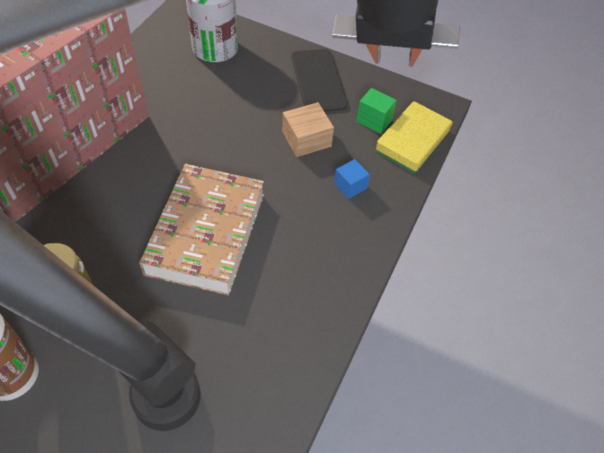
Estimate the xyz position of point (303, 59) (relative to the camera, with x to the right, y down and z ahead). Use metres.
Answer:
(0.002, -0.290, 1.074)

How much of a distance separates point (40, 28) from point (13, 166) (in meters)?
0.59

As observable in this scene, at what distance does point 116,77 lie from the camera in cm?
88.2

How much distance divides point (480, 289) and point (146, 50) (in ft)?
3.71

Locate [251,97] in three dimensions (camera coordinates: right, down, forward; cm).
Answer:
(-8.4, -21.4, 102.8)

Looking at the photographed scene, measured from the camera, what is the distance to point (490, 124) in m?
2.11

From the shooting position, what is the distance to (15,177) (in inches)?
32.45

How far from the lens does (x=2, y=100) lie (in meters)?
0.74

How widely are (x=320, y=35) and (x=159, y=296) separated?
1743mm

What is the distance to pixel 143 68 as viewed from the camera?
41.49 inches

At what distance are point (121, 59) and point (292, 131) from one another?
26.2 centimetres

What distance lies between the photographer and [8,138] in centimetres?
78.0

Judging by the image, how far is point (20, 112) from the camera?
773 millimetres

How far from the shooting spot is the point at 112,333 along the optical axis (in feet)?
1.64

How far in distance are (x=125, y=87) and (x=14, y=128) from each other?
182mm

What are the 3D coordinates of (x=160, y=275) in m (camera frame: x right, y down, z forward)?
(-0.187, 0.065, 0.823)

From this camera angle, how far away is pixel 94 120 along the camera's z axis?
0.89 metres
